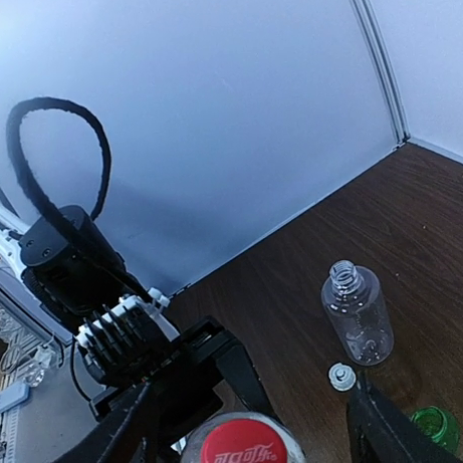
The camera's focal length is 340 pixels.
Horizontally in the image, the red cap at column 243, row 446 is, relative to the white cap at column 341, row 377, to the left.
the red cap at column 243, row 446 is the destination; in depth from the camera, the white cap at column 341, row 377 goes closer
